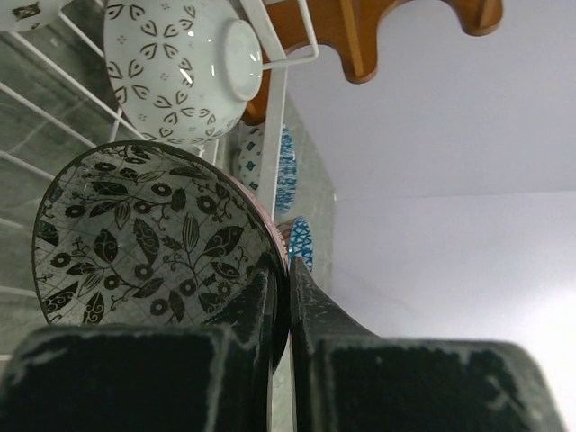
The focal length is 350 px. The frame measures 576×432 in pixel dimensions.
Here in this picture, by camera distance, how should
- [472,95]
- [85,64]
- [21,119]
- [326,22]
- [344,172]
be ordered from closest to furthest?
[21,119] → [85,64] → [326,22] → [472,95] → [344,172]

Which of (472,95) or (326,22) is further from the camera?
(472,95)

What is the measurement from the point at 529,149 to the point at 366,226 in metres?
0.442

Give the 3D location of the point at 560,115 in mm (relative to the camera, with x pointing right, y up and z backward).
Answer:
(501, 189, -639)

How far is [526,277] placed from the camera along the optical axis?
0.864m

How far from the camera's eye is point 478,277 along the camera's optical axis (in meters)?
0.898

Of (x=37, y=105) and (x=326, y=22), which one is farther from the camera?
(x=326, y=22)

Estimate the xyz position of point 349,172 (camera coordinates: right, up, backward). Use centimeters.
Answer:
(16.5, 12.2, -93.5)

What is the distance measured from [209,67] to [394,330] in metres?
0.867

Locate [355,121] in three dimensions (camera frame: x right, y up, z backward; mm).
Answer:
(142, 199, -725)

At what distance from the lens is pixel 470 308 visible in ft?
2.886

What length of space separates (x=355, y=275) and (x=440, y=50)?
0.626 meters

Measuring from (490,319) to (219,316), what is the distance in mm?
954

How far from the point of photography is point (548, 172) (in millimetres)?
828

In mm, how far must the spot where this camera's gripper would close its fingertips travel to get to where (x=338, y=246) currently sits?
907

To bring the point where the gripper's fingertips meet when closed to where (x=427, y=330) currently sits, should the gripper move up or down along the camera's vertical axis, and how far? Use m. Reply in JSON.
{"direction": "down", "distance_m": 0.267}

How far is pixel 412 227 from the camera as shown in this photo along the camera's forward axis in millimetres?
995

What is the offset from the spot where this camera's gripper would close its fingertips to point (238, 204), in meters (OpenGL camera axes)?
(-0.023, 0.025, -0.007)

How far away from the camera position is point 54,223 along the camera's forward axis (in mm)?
158

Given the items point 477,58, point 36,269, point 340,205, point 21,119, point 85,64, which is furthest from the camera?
point 340,205

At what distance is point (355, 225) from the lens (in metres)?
1.050

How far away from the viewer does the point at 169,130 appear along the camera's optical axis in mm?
219

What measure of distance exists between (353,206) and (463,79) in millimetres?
538

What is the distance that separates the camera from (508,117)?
66.0 cm

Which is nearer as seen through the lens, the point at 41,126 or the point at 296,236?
the point at 41,126

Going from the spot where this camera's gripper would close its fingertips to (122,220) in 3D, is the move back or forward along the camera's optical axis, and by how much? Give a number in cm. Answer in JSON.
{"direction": "forward", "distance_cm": 2.6}

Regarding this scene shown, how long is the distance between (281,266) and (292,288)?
23mm
